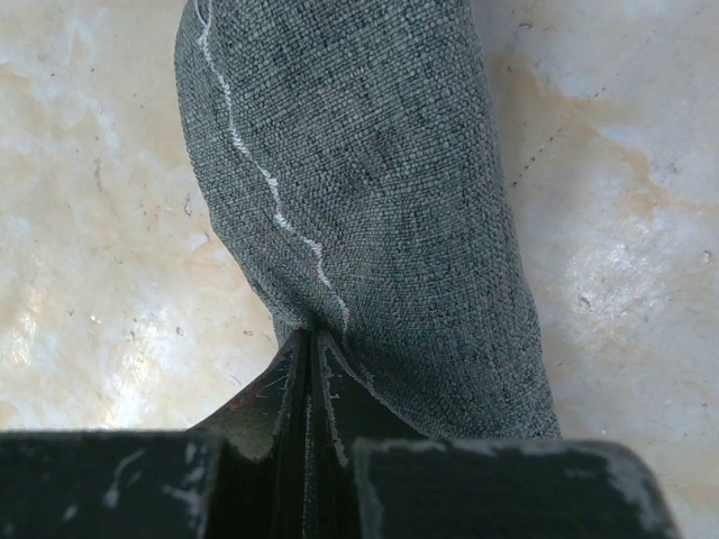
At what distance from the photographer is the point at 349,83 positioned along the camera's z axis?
0.10m

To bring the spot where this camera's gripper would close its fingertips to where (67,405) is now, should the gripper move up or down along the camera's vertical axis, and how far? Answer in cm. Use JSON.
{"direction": "down", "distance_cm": 3.8}

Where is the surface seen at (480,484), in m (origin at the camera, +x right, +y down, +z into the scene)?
(0.008, 0.014, 0.032)

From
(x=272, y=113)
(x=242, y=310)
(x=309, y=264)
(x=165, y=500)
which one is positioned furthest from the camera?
(x=242, y=310)

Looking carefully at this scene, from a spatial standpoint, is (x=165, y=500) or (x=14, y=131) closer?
(x=165, y=500)

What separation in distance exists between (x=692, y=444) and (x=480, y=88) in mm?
108

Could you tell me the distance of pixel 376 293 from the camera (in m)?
0.12

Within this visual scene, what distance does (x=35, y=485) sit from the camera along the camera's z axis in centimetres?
2.9

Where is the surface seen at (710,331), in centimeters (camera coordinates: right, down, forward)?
(8.6, 1.5, 12.5)

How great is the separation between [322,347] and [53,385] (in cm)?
15.0

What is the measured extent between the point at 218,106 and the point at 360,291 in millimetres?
55

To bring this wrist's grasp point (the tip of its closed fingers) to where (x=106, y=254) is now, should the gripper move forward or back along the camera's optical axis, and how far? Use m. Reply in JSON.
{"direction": "forward", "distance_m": 0.026}

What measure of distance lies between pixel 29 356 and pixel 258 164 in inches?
6.41

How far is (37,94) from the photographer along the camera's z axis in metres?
0.17

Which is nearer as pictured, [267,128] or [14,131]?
[267,128]

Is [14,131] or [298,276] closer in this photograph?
[298,276]

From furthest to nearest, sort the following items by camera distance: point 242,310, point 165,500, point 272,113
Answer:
point 242,310, point 272,113, point 165,500

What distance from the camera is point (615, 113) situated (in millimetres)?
119

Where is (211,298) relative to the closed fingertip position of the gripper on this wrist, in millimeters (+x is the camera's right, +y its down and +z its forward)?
(-36, -12, 18)

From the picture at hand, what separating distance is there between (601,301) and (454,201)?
5.2 cm

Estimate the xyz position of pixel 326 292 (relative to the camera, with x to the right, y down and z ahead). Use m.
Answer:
(-0.009, 0.006, 0.130)

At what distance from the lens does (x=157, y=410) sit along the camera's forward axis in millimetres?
186

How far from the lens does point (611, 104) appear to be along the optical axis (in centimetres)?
11.9

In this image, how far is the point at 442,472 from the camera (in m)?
0.03

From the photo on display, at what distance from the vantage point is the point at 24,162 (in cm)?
17.5

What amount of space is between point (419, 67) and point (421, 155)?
0.058 ft

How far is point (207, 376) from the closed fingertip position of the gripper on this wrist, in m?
0.05
